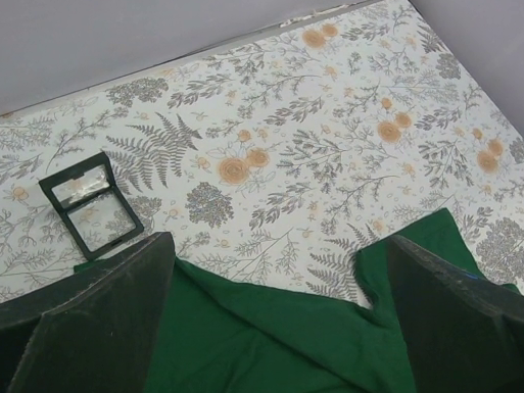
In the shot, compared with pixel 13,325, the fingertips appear higher.
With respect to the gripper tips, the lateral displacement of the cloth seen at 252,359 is 0.031 metres to the left.
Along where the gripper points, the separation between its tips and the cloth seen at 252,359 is 0.059 metres.
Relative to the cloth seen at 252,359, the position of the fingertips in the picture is higher.
